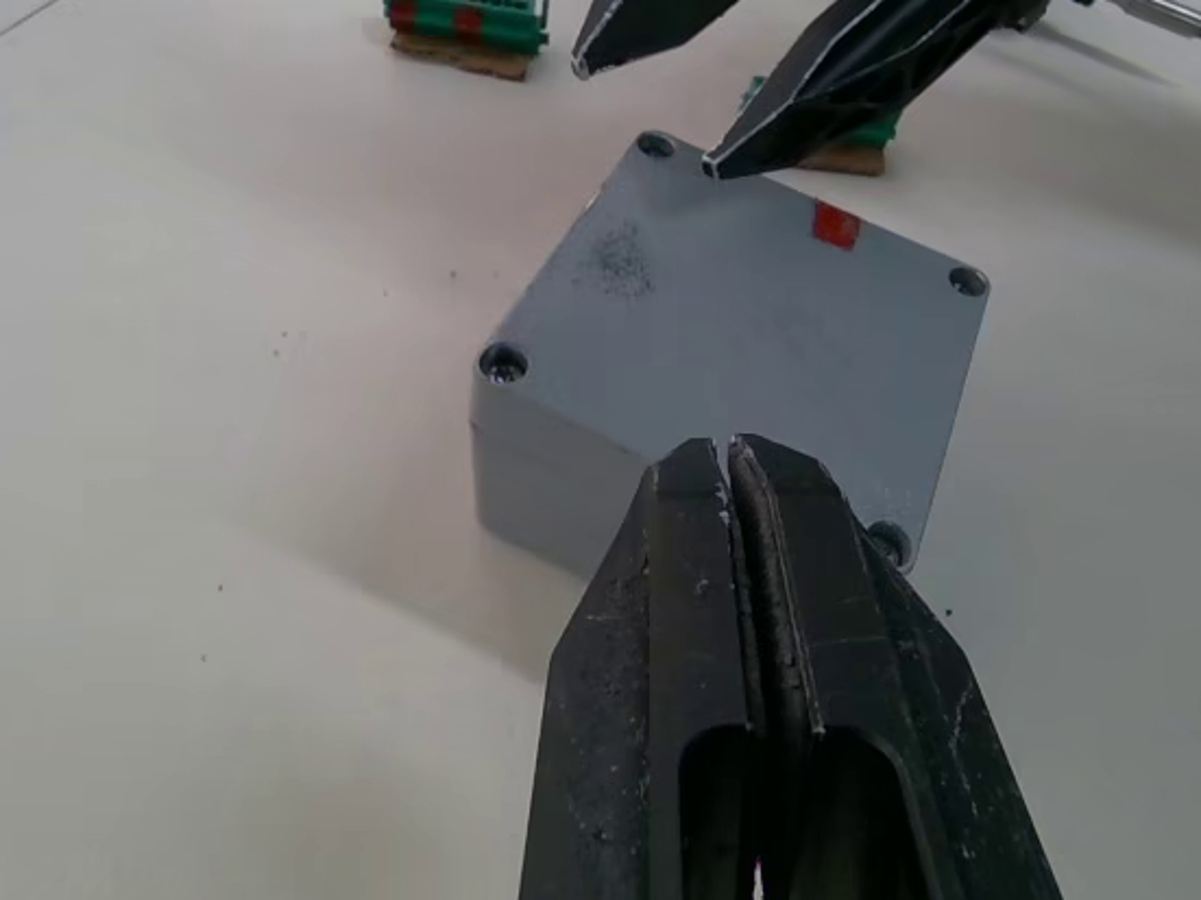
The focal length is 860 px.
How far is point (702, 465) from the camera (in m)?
0.082
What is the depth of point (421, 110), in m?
0.245
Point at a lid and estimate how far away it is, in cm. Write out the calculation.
Position in the image: (763, 312)
Endpoints: (550, 258), (950, 424)
Size in the image = sqrt((950 - 550)^2 + (424 - 258)^2) = 433 px
Physical size ≈ 7.3 cm
Distance from the camera = focal length * physical size / size in the image = 860 * 7.3 / 433 = 14.5 cm
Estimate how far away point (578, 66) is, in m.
0.172
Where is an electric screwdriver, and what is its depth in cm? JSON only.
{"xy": [1167, 16], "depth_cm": 32.2}
